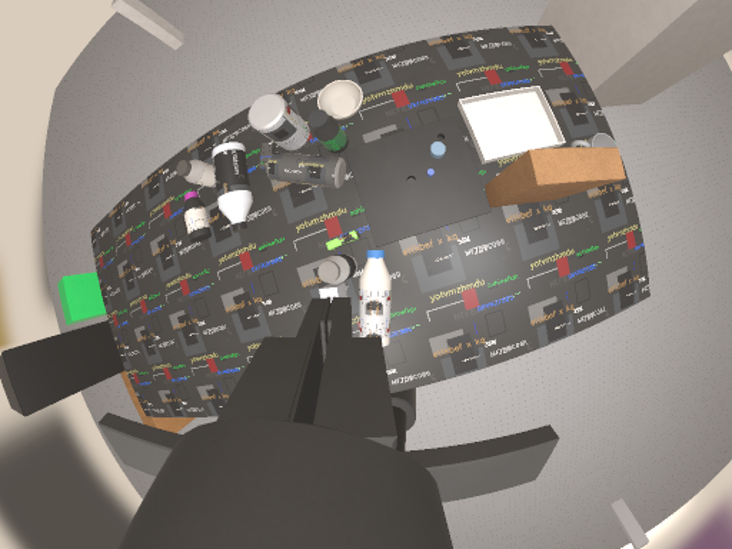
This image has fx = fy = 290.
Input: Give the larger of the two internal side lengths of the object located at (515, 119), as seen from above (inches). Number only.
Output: 6.7
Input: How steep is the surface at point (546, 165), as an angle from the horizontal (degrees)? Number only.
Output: 0
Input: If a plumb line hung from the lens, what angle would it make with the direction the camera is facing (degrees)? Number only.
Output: 11
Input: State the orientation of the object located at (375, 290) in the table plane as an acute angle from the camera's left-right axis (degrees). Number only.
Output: 90
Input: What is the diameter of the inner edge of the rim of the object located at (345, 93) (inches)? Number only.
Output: 3.1
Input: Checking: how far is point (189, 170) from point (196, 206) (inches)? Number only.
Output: 3.4
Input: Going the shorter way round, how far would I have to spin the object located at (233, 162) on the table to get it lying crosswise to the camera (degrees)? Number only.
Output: 77
